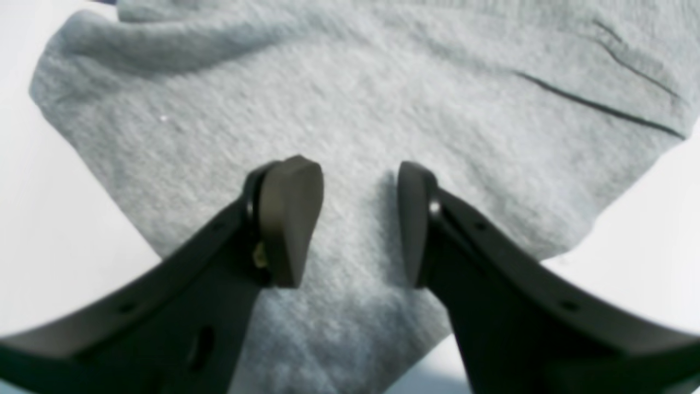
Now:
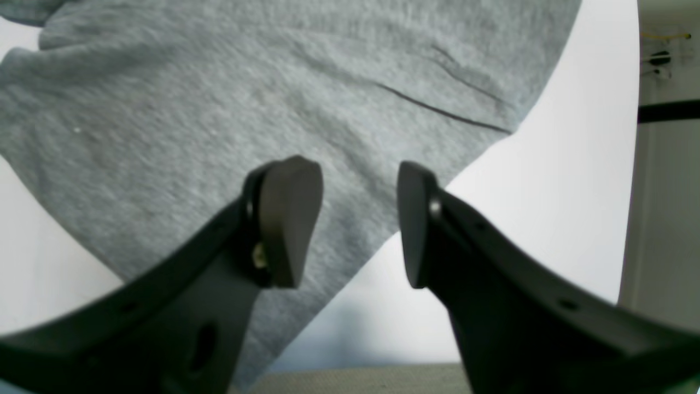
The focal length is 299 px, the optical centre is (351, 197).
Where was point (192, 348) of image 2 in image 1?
on the gripper
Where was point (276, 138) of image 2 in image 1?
[383, 139]
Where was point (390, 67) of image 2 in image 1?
[533, 51]
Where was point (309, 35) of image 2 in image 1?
[435, 12]
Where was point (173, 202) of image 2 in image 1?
hidden
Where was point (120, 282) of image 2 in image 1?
hidden
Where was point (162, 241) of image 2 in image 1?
hidden
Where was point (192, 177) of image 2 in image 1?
hidden
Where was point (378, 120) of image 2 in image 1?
[514, 120]
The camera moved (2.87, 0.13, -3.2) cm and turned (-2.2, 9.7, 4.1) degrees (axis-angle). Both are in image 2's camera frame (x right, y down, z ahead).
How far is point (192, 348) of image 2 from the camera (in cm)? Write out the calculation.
Match in image 1: it moves with the camera, so can't triangulate
Estimated depth ≈ 6.3 cm
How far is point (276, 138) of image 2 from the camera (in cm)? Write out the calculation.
Match in image 1: (383, 139)
Lens distortion: small
With the camera's turn undone = (383, 139) rotated by (2.2, -9.7, -4.1) degrees = (328, 127)
Disparity in x = 328 - 276 = 52 px
Pixels from centre = 328 - 351 = -23 px
Depth = (focal length * move right - pixels from centre * move ahead) / disparity = (299 * 2.87 - (-23) * (-3.2)) / 52 = (858.13 - 73.6) / 52 = 784.53 / 52 = 15.1 cm
